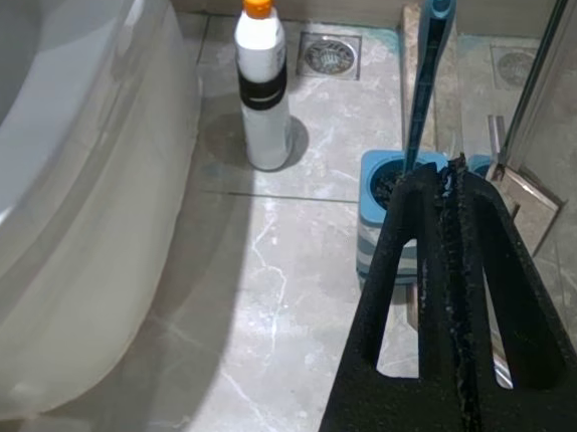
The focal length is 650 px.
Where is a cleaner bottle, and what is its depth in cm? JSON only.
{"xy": [258, 30], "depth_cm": 71.7}
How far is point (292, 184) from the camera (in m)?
0.885
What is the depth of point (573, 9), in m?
0.376
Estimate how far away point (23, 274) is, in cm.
43.8
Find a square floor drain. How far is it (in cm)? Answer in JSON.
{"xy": [330, 50], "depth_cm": 102.4}
